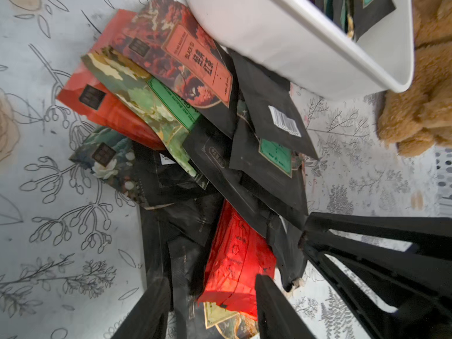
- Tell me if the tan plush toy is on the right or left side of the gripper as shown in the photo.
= right
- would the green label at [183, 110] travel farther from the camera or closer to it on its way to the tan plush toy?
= farther
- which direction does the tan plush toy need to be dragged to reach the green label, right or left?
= left
